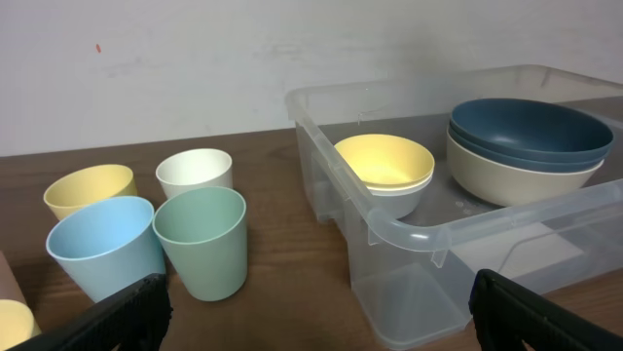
Query: What's the depth of the blue bowl @ column 535, row 131 in this frame? [cm]
Result: 41.6cm.
Query: Give me the longest visible dimension of the pale green cup @ column 200, row 219. [cm]
Result: 10.0cm.
Query: Jaw opening for the pale green cup @ column 200, row 219? [cm]
Result: 6.6cm.
